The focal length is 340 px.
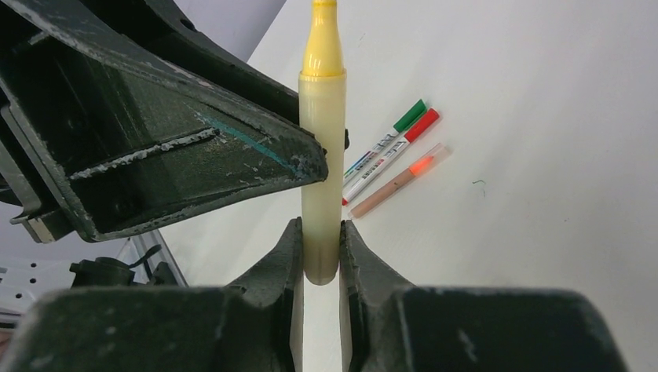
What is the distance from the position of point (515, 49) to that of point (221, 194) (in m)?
0.33

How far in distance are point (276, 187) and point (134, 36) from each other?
0.08 m

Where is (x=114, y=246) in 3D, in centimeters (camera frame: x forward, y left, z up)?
(73.4, 47.0, -13.3)

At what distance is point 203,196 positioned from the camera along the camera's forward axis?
0.12 meters

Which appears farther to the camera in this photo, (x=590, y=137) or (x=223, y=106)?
(x=590, y=137)

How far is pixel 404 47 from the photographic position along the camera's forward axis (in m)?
0.43

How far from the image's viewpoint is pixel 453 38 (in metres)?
0.38

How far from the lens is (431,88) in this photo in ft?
1.23

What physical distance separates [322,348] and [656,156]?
0.987 ft

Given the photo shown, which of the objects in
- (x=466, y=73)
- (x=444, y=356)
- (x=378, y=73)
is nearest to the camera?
(x=444, y=356)

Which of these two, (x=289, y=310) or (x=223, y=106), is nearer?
(x=289, y=310)

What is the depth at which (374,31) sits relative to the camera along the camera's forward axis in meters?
0.48

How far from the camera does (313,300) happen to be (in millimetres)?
354

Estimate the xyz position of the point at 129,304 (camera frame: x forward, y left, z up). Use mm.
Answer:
(33, 20, -12)

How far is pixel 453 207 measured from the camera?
300 mm

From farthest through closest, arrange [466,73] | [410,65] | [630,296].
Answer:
[410,65], [466,73], [630,296]

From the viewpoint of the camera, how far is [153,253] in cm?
59.6

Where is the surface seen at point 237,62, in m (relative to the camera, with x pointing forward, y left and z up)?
(0.129, 0.035, 0.047)

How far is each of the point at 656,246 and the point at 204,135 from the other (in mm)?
265

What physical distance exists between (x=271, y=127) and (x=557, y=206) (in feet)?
0.79

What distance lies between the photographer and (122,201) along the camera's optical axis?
119mm

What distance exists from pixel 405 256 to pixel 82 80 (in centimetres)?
27.0

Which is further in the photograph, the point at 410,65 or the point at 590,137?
the point at 410,65
